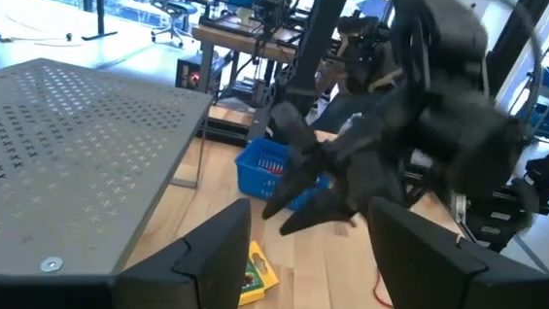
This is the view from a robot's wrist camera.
<question>Work out how far point column 4, row 11 is from the camera's viewpoint.
Options: 1.211m | 3.604m | 2.089m</question>
<answer>3.604m</answer>
<question>farther from camera: point column 314, row 168 than point column 9, row 72?
Options: Yes | No</question>
<answer>No</answer>
<question>what depth is point column 415, row 308 at
Options: 0.036m | 0.076m</question>
<answer>0.076m</answer>
<question>I need to know: is point column 367, row 249 over 1.1m from the camera?
Options: Yes | No</question>
<answer>No</answer>
<question>Which is further into the scene, point column 120, row 229 or point column 144, row 250?
Options: point column 144, row 250 | point column 120, row 229</question>
<answer>point column 144, row 250</answer>
